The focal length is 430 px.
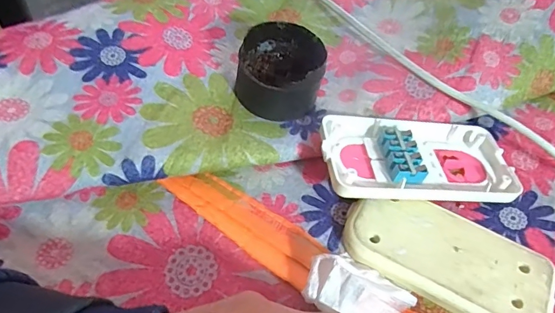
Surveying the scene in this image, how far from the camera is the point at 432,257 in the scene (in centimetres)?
23.5

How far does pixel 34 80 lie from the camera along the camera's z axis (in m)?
0.270

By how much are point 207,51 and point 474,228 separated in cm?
21.8

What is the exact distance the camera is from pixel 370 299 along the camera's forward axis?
22.7cm

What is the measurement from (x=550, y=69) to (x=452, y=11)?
83 mm

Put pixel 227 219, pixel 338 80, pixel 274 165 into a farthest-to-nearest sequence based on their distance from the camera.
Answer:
pixel 338 80 → pixel 274 165 → pixel 227 219

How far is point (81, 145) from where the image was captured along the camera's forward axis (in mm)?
245

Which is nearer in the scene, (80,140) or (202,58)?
(80,140)

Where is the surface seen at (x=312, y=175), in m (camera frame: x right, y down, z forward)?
(0.023, 0.013, 0.281)

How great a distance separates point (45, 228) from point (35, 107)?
0.073 metres

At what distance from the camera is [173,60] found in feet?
0.983

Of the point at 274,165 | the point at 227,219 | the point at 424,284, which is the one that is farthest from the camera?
the point at 274,165

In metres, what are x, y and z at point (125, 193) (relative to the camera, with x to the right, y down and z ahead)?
(-0.095, 0.023, 0.267)

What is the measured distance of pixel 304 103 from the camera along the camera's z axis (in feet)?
0.940

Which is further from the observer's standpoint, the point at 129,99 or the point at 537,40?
the point at 537,40

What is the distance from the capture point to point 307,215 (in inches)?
10.28

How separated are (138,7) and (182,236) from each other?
17.9 centimetres

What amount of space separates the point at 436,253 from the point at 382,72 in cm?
13.9

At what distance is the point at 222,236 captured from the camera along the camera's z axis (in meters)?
0.256

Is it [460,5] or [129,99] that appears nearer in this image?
[129,99]

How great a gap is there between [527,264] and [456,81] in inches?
5.19

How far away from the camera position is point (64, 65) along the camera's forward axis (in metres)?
0.277

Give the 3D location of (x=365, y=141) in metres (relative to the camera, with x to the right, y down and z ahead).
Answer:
(0.058, -0.010, 0.282)
